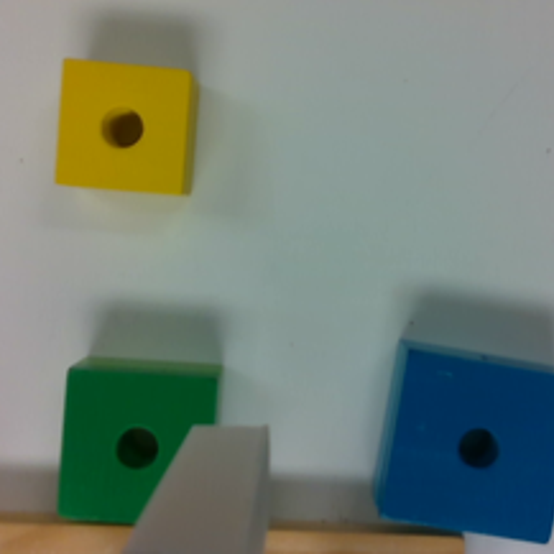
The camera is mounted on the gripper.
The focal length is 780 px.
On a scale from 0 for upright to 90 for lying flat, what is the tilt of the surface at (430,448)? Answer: ~89°
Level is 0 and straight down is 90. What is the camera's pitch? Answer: ~86°
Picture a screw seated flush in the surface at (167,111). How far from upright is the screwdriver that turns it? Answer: ~1°
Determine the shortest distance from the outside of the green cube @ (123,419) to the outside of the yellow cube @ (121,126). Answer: ~7.0 centimeters
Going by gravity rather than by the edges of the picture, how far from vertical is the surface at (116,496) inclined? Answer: ~88°
